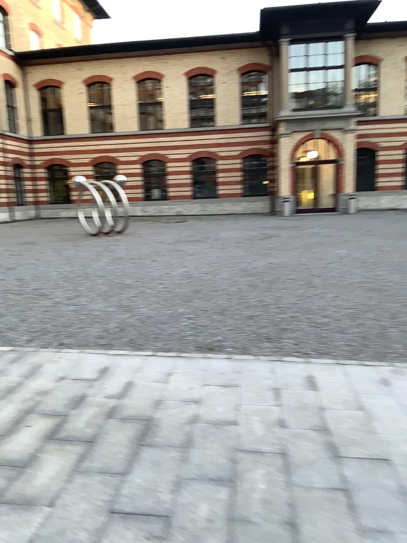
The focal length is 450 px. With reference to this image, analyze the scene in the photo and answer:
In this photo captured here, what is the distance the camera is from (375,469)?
8.27ft

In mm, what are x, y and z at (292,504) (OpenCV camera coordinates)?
(446, 1187, 2234)

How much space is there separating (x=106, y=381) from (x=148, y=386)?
14.3 inches

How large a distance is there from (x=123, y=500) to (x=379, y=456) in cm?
149

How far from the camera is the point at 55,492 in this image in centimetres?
234

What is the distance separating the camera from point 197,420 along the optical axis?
3.07 m

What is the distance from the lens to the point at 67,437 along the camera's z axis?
2.86 metres

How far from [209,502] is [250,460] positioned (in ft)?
1.42

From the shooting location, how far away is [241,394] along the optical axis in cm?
346

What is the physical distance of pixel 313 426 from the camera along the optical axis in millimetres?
2971

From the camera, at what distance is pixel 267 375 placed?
3.83 m

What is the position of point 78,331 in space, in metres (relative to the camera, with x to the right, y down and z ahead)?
(-1.37, 0.72, 4.97)

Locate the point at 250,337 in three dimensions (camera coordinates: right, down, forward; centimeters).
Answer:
(51, 77, 480)

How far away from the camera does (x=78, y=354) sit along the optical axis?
4340 mm

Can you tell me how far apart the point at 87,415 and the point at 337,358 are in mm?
2372

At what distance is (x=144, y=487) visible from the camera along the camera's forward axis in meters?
2.37
